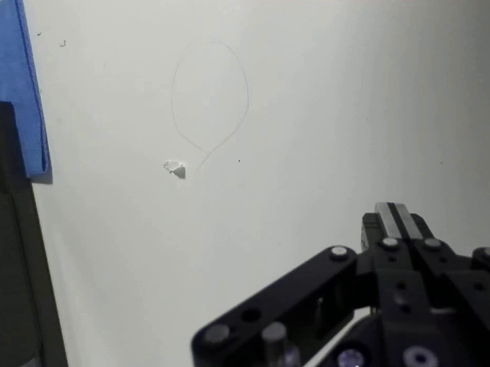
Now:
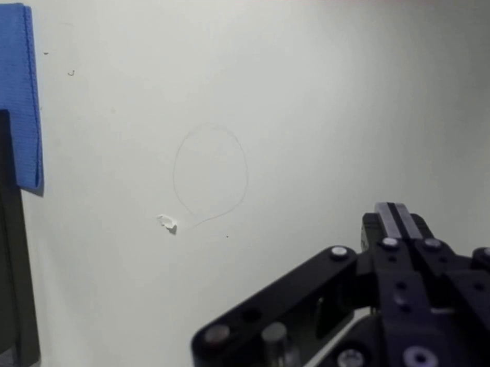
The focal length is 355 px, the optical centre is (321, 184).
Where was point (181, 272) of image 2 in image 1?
[197, 220]
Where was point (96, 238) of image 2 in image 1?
[107, 210]
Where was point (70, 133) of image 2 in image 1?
[69, 105]
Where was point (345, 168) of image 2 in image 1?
[347, 34]
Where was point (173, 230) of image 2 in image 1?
[180, 173]
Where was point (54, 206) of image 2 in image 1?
[63, 188]
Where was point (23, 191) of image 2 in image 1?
[34, 183]
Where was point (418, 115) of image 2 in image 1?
out of view
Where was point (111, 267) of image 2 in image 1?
[126, 238]
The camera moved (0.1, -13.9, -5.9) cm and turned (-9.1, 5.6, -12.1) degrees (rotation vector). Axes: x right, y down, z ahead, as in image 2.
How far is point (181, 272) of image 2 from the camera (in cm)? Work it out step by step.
In image 1: (197, 220)
Lens distortion: small
With the camera's turn undone = (197, 220) rotated by (9.1, -5.6, 12.1) degrees = (157, 132)
Parallax in y = 132 - 272 = -140 px
Pixels from centre = 132 - 184 = -52 px
Depth = (focal length × move down - pixels from centre × move ahead) / parallax = (355 × (-13.9) - (-52) × (-5.9)) / (-140) = (-4934.5 - 306.8) / (-140) = -5241.3 / (-140) = 37.4 cm
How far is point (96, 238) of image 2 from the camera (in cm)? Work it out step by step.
In image 1: (107, 210)
Lens distortion: small
With the camera's turn undone = (107, 210) rotated by (9.1, -5.6, 12.1) degrees = (59, 101)
Parallax in y = 101 - 238 = -137 px
Pixels from centre = 101 - 184 = -83 px
Depth = (focal length × move down - pixels from centre × move ahead) / parallax = (355 × (-13.9) - (-83) × (-5.9)) / (-137) = (-4934.5 - 489.7) / (-137) = -5424.2 / (-137) = 39.6 cm
